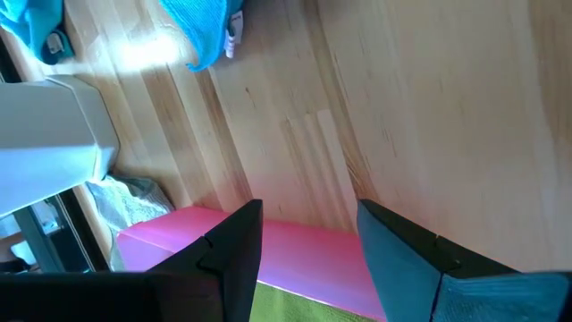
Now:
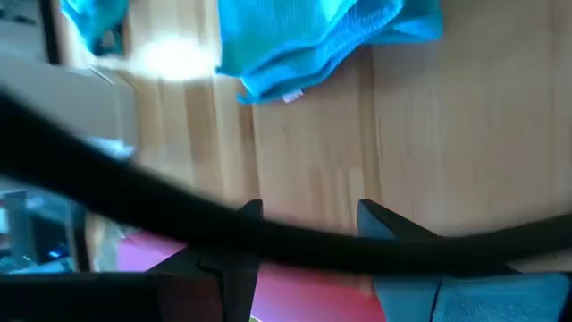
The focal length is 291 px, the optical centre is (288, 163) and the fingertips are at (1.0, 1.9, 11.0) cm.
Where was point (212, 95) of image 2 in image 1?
[169, 75]
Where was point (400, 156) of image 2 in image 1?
[363, 86]
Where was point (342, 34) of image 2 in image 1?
out of view
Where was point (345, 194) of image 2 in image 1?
[320, 140]
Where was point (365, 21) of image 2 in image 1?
out of view
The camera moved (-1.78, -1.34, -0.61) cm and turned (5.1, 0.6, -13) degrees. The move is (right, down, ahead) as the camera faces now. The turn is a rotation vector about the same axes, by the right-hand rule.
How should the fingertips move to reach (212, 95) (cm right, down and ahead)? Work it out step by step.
In image 1: (169, 75)
Lens distortion: small
Without the rotation = (169, 75) rotated by (-5.1, -0.6, 13) degrees = (188, 78)
Parallax in x = 188 − 212 = -24 px
Pixels from centre = 188 − 288 = -100 px
Depth = (focal length × move right − pixels from centre × move ahead) ÷ parallax = (291 × (-1.78) − (-100) × (-0.61)) ÷ (-24) = (-517.98 − 61) ÷ (-24) = -578.98 ÷ (-24) = 24.1 cm
Right of the camera = (x − centre x) × depth ÷ focal length = (212 − 288) × 24.1 ÷ 291 = -6.3 cm
Down from the camera = (y − centre y) × depth ÷ focal length = (95 − 163) × 24.1 ÷ 291 = -5.6 cm
From the fingertips = (right, down, depth) − fingertips = (-6.3, -5.6, 24.1) − (1.0, 1.9, 11.0) = (-7.3, -7.5, 13.1) cm
Would closing now pinch that exact spot? no
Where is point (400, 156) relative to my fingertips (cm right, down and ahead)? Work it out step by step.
In image 1: (363, 86)
Lens distortion: small
Without the rotation = (363, 86) rotated by (-5.1, -0.6, 13) degrees = (371, 131)
Parallax in x = 371 − 400 = -29 px
Pixels from centre = 371 − 288 = 83 px
Depth = (focal length × move right − pixels from centre × move ahead) ÷ parallax = (291 × (-1.78) − 83 × (-0.61)) ÷ (-29) = (-517.98 − (-50.63)) ÷ (-29) = -467.35 ÷ (-29) = 16.1 cm
Right of the camera = (x − centre x) × depth ÷ focal length = (400 − 288) × 16.1 ÷ 291 = 6.2 cm
Down from the camera = (y − centre y) × depth ÷ focal length = (156 − 163) × 16.1 ÷ 291 = -0.4 cm
From the fingertips = (right, down, depth) − fingertips = (6.2, -0.4, 16.1) − (1.0, 1.9, 11.0) = (5.2, -2.3, 5.1) cm
Would closing now pinch that exact spot? no
